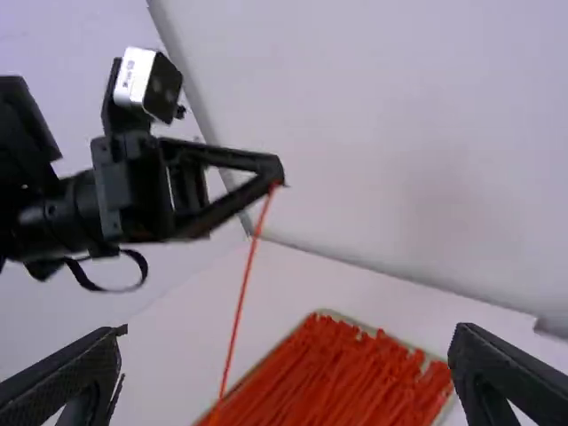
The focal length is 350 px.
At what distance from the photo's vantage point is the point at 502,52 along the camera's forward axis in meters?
0.378

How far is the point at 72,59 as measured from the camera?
68.8 cm

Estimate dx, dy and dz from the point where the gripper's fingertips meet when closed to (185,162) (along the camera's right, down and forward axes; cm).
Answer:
(-6.6, -7.0, 13.2)

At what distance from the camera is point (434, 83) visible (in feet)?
1.467

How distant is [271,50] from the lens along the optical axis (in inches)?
24.47

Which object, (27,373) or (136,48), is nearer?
(27,373)

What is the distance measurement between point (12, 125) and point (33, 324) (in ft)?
2.112

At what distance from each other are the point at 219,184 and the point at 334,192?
37.0cm

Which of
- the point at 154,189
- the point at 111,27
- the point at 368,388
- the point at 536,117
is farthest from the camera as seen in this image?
the point at 111,27

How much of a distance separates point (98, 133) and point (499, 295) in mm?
809

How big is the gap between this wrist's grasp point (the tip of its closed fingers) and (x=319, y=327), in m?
0.511

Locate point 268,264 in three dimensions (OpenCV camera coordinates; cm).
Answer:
(-3.9, 11.3, 82.6)

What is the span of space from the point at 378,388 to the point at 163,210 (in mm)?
371

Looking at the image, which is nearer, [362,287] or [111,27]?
[362,287]

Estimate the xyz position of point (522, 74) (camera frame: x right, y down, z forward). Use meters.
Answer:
(0.258, -0.156, 0.375)

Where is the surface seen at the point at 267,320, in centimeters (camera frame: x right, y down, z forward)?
(-3.3, 19.4, 65.0)

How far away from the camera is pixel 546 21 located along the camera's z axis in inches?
13.43

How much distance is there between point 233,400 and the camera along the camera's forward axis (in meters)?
0.504

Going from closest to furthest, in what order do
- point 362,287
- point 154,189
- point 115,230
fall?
1. point 115,230
2. point 154,189
3. point 362,287

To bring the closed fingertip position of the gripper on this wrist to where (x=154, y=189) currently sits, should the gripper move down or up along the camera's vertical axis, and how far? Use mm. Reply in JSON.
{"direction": "up", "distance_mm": 52}

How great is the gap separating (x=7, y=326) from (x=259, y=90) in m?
0.674

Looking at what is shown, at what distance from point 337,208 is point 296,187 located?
0.112m

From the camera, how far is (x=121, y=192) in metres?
0.196

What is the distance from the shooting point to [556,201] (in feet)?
1.349

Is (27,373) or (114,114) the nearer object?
(27,373)

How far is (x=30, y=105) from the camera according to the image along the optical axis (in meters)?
0.227

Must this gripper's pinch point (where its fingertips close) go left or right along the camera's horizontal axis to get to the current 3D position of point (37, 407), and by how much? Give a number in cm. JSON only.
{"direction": "left", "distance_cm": 4.8}
